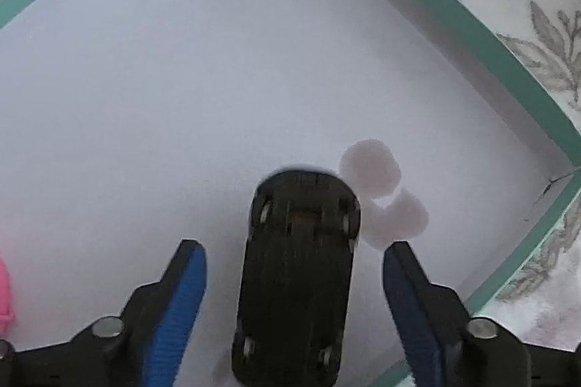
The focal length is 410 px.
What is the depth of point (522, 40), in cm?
18.1
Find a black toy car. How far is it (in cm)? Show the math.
Position in the image: (303, 214)
Edges: (242, 274), (348, 289)
Apparent size = √((348 − 242)² + (289 − 274)²) = 107 px
Actual size ≈ 3.4 cm
Distance = focal length × actual size ÷ apparent size = 410 × 3.4 ÷ 107 = 13.0 cm
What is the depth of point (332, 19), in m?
0.181
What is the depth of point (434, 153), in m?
0.160
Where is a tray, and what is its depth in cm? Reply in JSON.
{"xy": [236, 28], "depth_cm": 18.1}
